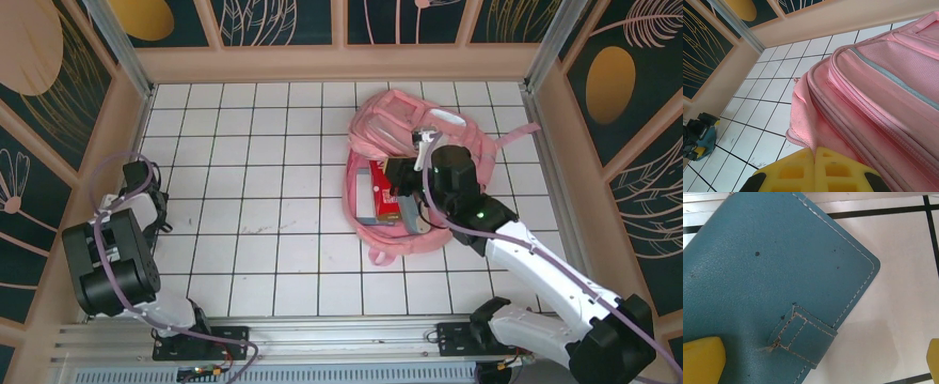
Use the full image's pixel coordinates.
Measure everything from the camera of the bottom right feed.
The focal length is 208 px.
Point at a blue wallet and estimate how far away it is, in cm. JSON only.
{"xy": [761, 292], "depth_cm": 9.3}
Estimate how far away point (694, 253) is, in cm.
8.9
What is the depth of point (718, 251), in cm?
9.0
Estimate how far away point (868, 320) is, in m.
0.115
